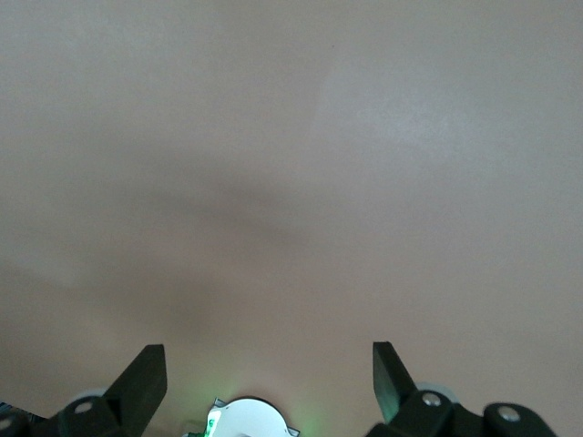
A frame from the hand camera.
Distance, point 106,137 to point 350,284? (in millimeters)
around 509 mm
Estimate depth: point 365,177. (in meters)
around 0.585 m
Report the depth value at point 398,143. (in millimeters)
around 568 mm
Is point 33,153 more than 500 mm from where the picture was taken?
yes
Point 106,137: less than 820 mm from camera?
yes
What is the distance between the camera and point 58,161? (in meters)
around 0.647 m
